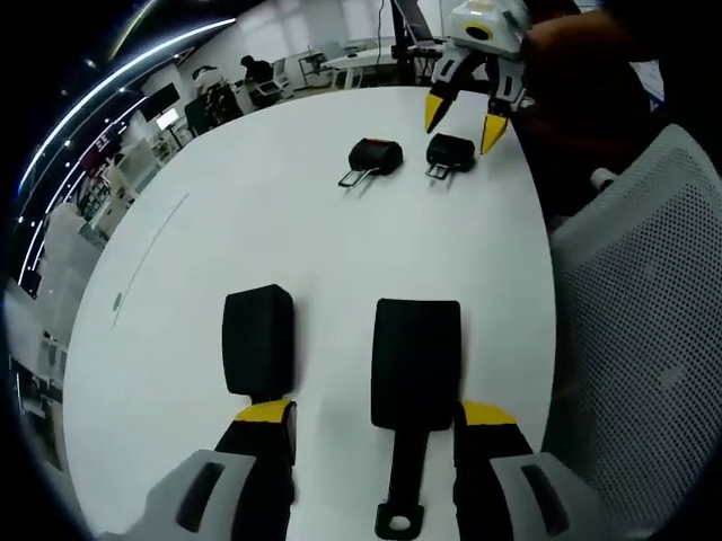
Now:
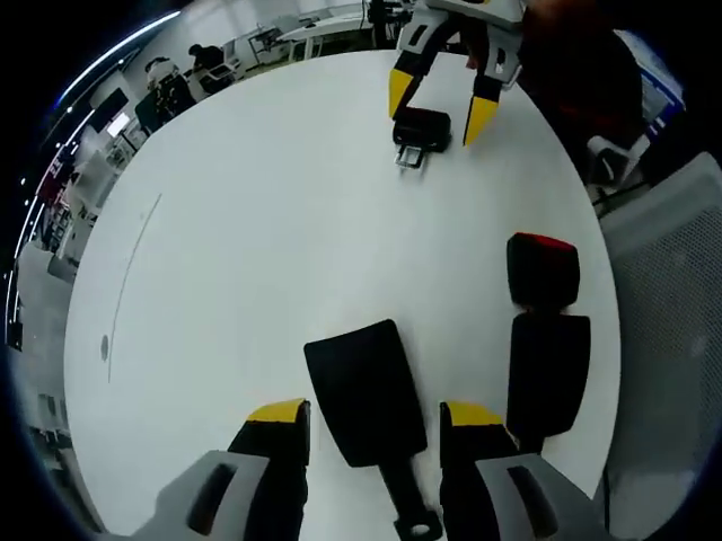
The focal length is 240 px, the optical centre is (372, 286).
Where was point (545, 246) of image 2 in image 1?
moved
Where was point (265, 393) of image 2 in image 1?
[210, 333]
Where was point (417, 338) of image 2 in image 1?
[320, 306]
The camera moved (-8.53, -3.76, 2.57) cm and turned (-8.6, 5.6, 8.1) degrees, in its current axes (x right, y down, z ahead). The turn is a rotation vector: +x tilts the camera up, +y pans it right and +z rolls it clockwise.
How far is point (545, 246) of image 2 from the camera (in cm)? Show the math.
Same point in image 1: it moved, so can't triangulate
Depth ≈ 12.4 cm
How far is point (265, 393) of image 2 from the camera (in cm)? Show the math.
Same point in image 1: (210, 333)
Lens distortion: too large to triangulate
Depth ≈ 14.7 cm
